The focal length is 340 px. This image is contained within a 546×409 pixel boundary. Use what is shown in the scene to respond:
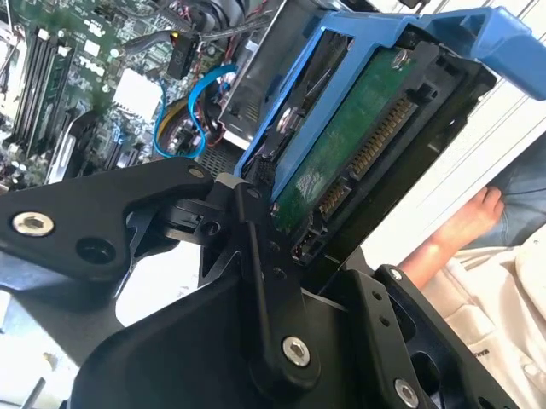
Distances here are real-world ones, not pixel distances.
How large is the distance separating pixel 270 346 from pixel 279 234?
0.134 feet

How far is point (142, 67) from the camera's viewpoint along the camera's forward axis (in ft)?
1.189

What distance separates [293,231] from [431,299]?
25.55 inches

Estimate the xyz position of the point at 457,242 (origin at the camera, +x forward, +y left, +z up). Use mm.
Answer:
(607, -336, -70)

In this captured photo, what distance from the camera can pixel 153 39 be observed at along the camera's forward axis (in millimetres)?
188

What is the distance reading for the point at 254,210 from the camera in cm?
10.6

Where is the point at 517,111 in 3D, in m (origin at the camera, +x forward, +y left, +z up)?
(0.416, -0.305, 0.116)

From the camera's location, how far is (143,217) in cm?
9.3

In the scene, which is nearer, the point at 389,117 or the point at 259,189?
the point at 389,117

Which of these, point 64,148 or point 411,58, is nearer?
point 411,58

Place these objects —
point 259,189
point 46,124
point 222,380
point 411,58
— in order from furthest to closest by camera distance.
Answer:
point 46,124, point 259,189, point 411,58, point 222,380

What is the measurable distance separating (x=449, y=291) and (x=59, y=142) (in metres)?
0.668

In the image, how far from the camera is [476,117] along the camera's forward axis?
419 mm

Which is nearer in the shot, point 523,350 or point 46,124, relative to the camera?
point 46,124

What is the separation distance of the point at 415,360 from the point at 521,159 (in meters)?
0.739

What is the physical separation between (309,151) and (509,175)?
723mm

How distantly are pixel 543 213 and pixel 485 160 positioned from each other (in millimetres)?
375

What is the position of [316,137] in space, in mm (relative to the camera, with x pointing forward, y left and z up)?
(122, -16, 24)

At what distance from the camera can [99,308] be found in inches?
2.62

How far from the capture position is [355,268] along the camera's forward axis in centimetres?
11.2

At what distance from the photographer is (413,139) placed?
8.7 centimetres

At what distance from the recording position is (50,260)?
0.060 metres

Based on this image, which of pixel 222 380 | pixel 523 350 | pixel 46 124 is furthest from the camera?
pixel 523 350
